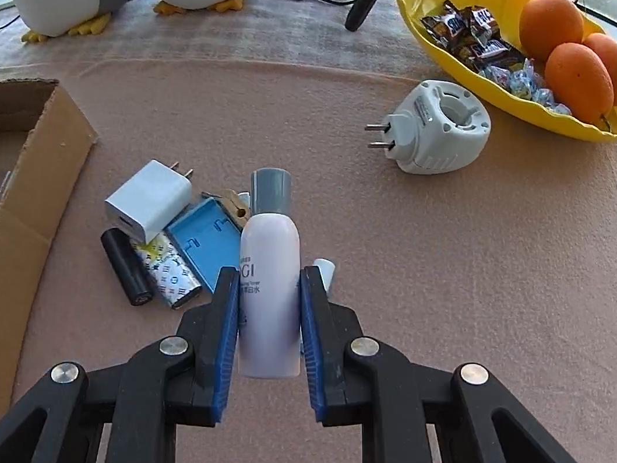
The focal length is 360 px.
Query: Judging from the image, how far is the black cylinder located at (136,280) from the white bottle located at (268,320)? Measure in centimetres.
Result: The distance separating the black cylinder located at (136,280) and the white bottle located at (268,320) is roughly 12.3 cm.
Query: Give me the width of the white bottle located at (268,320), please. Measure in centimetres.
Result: The white bottle located at (268,320) measures 1.9 cm across.
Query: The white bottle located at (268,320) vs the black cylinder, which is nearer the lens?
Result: Between the white bottle located at (268,320) and the black cylinder, the lens is nearest to the white bottle.
